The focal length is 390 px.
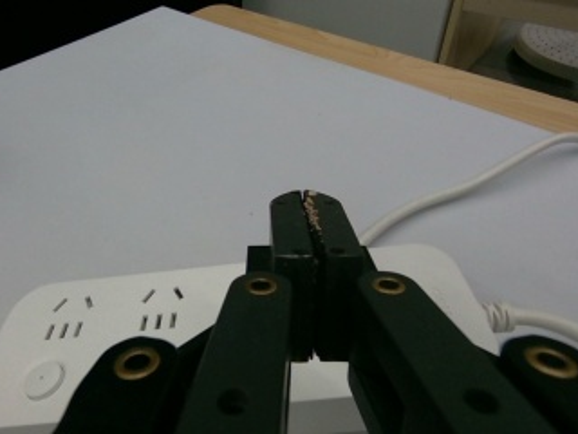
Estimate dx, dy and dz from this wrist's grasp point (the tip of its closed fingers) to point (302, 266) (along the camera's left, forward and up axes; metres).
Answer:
(0.000, -0.033, -0.004)

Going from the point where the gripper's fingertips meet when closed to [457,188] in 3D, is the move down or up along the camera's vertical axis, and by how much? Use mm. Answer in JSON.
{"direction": "up", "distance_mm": 25}

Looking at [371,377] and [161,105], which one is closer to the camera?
[371,377]

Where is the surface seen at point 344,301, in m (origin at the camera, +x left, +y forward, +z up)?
(-0.011, 0.080, -0.017)

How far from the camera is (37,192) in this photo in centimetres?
27.1

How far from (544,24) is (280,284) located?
1419 millimetres

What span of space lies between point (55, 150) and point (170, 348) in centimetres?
31.1

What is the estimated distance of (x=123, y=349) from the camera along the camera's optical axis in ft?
0.19

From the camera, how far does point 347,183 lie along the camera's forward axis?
10.79 inches

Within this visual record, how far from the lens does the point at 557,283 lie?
0.21 m

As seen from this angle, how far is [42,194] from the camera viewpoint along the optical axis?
0.27 meters

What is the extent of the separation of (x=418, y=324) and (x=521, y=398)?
0.055 ft

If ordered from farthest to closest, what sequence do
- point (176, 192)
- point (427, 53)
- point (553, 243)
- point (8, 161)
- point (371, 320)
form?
point (427, 53) > point (8, 161) > point (176, 192) > point (553, 243) > point (371, 320)

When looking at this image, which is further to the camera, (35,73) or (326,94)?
(35,73)

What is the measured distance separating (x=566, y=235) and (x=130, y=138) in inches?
12.37

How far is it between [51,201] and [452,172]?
28.1cm

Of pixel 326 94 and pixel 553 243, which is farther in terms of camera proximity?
pixel 326 94

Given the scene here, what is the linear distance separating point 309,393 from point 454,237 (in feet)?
0.48

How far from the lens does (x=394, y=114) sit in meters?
0.34

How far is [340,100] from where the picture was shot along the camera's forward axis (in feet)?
1.16

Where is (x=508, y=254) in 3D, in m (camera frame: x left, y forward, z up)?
(-0.124, 0.229, -0.021)

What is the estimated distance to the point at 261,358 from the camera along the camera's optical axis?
0.06 m

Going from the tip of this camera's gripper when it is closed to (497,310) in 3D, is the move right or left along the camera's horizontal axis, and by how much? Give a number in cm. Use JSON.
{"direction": "right", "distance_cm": 8.2}

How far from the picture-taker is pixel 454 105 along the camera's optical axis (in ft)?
1.13

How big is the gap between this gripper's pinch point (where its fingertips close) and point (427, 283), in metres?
0.08

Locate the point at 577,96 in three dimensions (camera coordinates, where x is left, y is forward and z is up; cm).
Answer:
(-105.3, 149.0, 44.0)

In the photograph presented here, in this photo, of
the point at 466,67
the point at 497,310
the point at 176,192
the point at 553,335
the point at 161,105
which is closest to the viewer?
the point at 497,310
